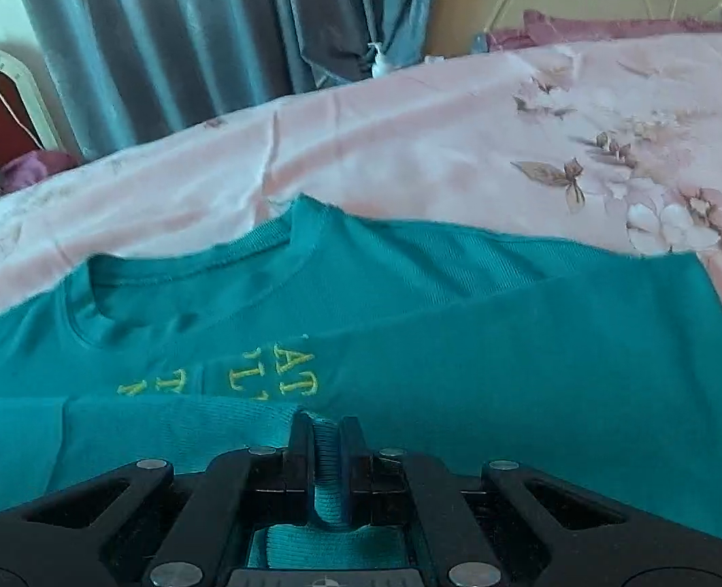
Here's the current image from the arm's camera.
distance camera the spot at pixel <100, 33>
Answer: 119 cm
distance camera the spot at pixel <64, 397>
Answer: 23 cm
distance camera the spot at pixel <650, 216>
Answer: 26 cm
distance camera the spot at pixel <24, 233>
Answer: 37 cm
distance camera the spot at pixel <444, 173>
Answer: 33 cm
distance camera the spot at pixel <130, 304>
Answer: 28 cm
